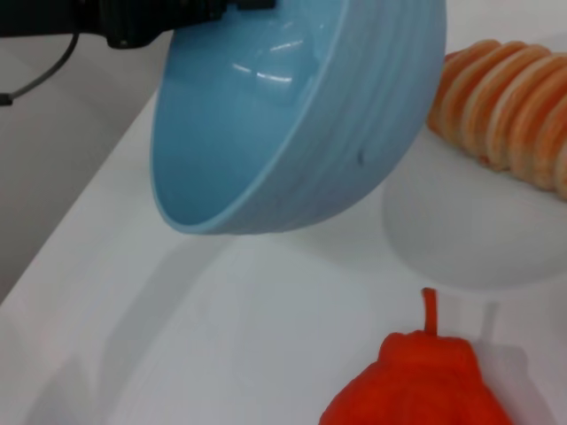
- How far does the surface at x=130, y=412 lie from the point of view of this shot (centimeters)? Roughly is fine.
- Approximately 38 cm.
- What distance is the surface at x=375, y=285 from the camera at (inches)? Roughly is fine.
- 12 in, roughly.
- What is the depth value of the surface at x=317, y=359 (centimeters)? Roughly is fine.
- That's 30 cm.
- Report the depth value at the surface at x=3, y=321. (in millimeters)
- It's about 624 mm away.
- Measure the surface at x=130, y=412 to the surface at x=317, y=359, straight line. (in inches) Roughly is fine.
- ~6 in
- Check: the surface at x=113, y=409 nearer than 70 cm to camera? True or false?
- true
